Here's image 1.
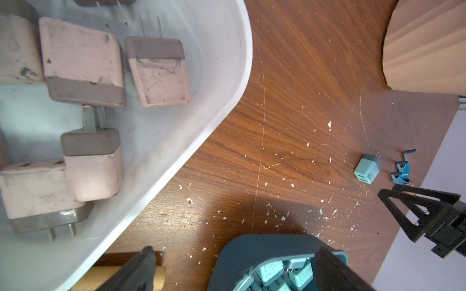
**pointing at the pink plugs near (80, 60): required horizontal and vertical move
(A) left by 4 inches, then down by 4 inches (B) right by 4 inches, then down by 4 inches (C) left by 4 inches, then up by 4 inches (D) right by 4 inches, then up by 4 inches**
C

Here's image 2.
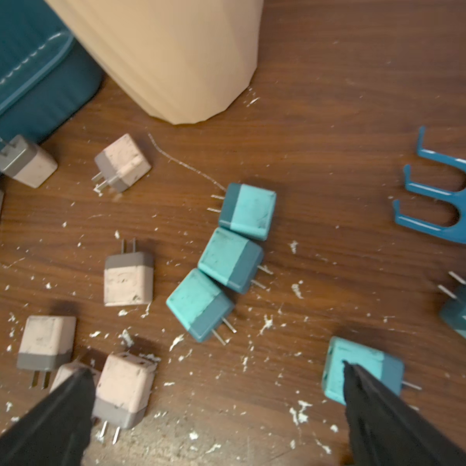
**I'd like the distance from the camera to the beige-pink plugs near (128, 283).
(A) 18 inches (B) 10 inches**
B

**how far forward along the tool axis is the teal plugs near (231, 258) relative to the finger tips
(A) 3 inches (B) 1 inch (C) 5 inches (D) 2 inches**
C

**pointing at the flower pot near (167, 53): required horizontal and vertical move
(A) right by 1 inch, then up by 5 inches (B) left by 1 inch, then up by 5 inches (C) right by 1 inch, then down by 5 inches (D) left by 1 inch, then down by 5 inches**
B

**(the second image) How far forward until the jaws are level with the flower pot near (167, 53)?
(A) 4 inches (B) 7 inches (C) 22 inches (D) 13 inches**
B

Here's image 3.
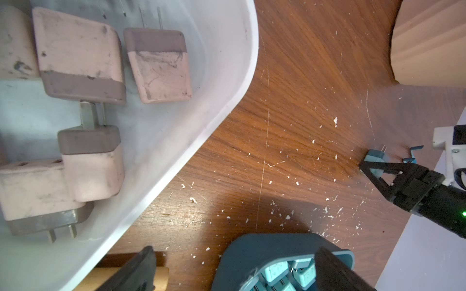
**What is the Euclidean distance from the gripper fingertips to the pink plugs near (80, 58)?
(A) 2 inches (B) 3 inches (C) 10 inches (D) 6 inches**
D

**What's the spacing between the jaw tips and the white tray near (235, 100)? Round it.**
3 inches

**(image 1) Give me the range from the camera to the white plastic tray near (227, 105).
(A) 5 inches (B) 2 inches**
A

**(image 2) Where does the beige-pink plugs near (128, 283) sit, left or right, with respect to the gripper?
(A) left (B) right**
A

